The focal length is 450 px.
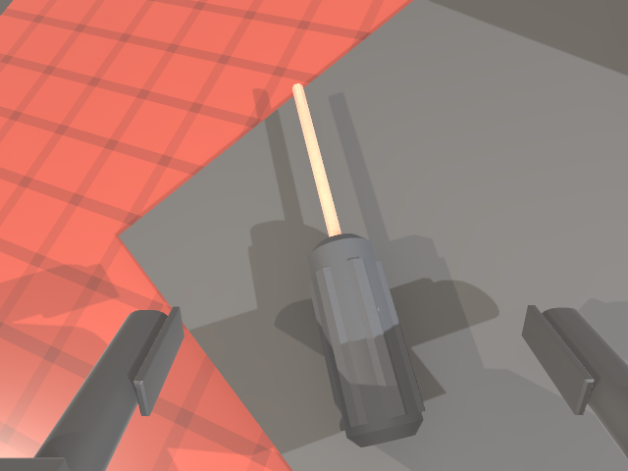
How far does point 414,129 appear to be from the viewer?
6.56 inches

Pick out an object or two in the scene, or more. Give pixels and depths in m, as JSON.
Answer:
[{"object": "screwdriver", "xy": [358, 325], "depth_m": 0.120}]

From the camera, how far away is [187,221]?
165 mm

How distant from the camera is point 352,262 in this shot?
0.415 feet

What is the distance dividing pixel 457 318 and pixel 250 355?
65 mm

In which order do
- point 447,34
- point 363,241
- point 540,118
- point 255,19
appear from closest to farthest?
point 363,241, point 540,118, point 447,34, point 255,19

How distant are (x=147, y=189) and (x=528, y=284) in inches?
5.48

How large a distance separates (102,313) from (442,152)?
132 millimetres

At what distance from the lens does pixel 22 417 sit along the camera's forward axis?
148 mm

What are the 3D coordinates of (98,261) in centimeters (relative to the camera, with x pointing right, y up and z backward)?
(-7.9, -1.0, -16.7)

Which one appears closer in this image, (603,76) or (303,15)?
(603,76)

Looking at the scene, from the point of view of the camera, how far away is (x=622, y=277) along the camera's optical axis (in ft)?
0.45

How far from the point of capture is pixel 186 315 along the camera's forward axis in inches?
5.95

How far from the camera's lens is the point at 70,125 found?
0.20 m

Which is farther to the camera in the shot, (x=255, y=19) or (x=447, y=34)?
(x=255, y=19)

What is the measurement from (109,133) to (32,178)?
0.117ft

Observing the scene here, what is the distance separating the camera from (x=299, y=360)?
14.0 centimetres

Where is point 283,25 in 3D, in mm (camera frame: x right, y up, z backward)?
(-14, 93, -201)
